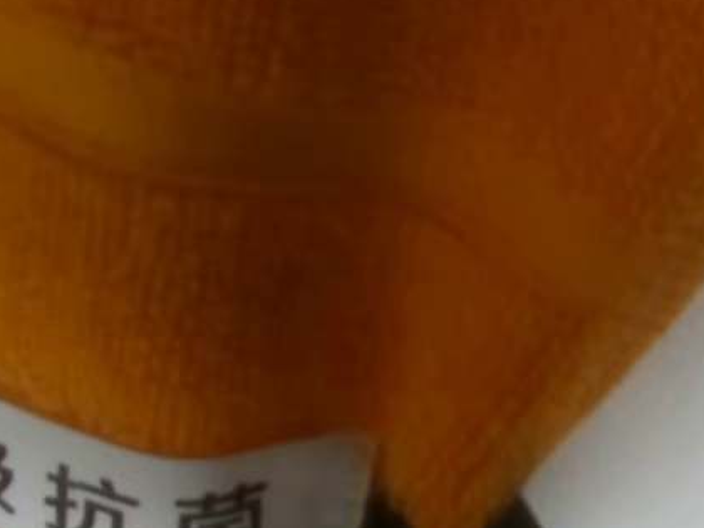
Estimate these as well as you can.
Range to pixel [674, 518]?
4.8 inches.
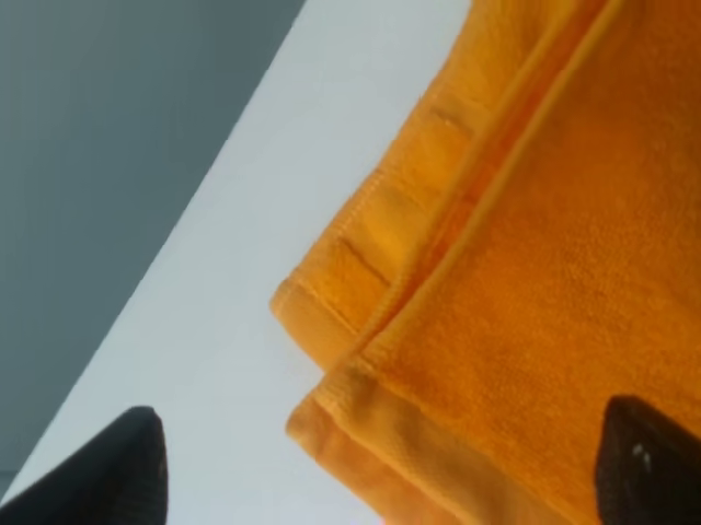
Range to pixel [145, 368]?
11.6 inches.
